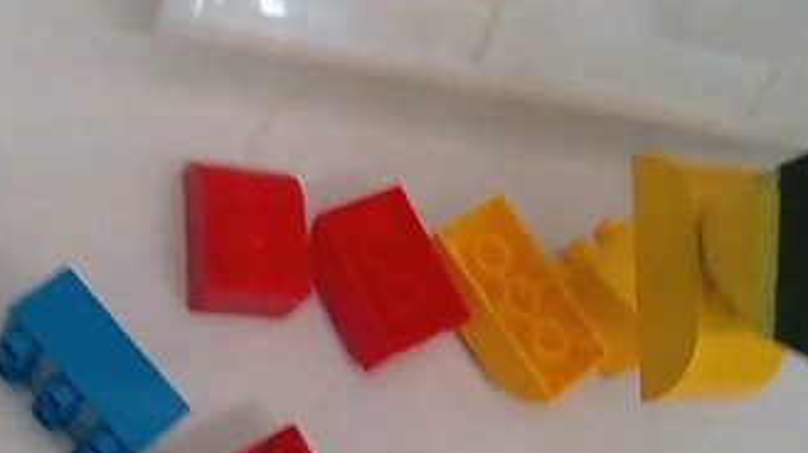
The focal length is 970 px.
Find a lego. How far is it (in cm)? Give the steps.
Pixel: (62, 345)
Edges: (17, 300), (143, 448)
Size in the image = sqrt((143 - 17)^2 + (448 - 300)^2) = 194 px
Actual size ≈ 4.7 cm
Distance from the camera = focal length * actual size / size in the image = 970 * 4.7 / 194 = 23.5 cm
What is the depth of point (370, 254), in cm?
28.6
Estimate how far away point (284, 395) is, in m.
0.287
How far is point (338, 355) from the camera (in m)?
0.298
